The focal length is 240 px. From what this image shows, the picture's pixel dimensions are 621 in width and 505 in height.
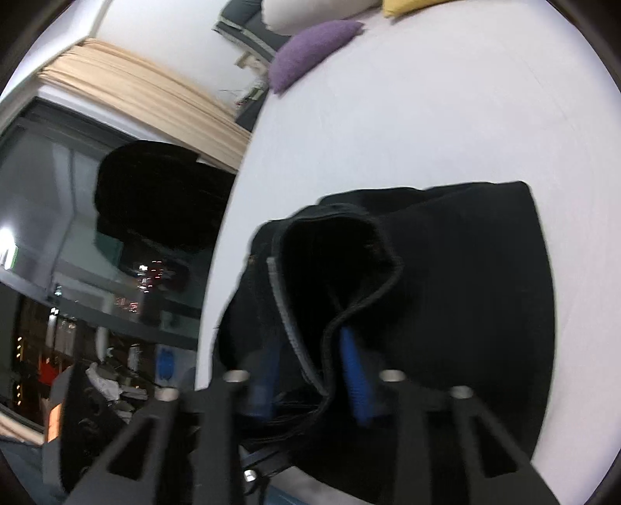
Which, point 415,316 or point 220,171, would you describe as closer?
point 415,316

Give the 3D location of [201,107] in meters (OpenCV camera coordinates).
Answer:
(-0.930, -1.396, 1.582)

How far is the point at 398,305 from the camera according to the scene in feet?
0.41

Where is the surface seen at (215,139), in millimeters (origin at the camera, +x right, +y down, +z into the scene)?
(-770, -1067, 1679)

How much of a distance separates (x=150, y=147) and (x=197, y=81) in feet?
4.08

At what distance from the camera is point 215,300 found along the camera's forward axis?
521 mm

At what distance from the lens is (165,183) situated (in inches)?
43.96

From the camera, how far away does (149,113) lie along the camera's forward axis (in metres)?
1.26

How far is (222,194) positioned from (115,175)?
691 mm

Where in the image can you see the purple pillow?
(311,51)

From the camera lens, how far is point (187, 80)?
1539mm

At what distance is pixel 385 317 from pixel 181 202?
4.436 feet

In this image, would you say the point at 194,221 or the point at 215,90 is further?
the point at 215,90

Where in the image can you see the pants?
(466, 272)

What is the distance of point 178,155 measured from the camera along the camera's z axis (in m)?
1.22

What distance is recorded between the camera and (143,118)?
1.23 meters

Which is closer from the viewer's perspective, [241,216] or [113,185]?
[241,216]

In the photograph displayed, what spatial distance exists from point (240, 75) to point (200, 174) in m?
1.27

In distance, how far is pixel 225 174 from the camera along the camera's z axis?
1.47 metres
